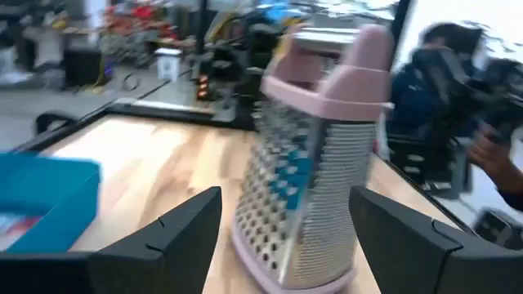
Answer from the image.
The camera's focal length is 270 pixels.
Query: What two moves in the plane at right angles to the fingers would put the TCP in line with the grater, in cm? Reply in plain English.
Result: 2.9 cm right and 1.0 cm up to line up with the grater.
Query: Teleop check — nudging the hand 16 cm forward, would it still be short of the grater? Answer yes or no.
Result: No
